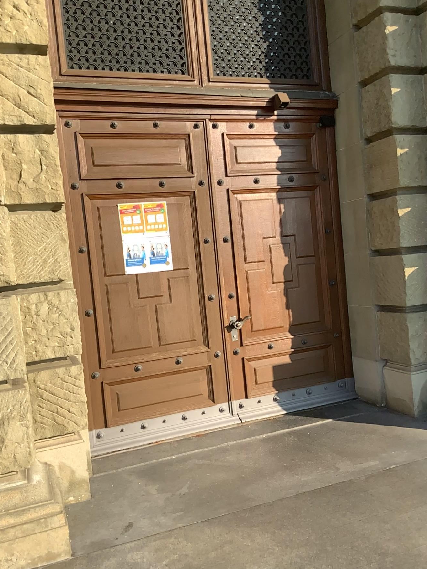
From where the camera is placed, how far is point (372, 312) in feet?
15.8

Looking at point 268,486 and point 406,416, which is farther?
point 406,416

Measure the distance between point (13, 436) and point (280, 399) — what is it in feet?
8.93

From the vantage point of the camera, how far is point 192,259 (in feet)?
15.2

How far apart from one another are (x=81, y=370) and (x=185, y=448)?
1.16 m

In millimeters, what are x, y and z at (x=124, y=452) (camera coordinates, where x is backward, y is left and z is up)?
(-4056, 694, -1323)

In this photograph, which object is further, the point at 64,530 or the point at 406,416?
the point at 406,416

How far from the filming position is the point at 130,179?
14.3 feet

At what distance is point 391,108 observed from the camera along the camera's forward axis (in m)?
4.45

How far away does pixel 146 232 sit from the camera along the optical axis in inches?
175

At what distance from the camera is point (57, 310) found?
11.2 feet

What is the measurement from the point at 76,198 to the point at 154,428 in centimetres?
206

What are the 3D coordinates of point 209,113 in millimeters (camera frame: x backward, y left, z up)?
(-4589, 32, 1525)

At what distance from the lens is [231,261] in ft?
15.5

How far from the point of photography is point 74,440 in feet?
11.3

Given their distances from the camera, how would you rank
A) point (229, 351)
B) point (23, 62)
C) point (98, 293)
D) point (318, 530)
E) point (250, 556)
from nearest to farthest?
point (250, 556) → point (318, 530) → point (23, 62) → point (98, 293) → point (229, 351)

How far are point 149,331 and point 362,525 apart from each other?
7.72 ft

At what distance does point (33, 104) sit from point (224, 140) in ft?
6.06

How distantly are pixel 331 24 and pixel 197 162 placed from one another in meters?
1.94

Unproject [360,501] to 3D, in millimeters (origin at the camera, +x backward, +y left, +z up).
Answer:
(-3096, -879, -1300)

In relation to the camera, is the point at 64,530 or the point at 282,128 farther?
the point at 282,128

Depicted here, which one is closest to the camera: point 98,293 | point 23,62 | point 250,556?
point 250,556

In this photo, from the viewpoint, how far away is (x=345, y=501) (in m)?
3.11
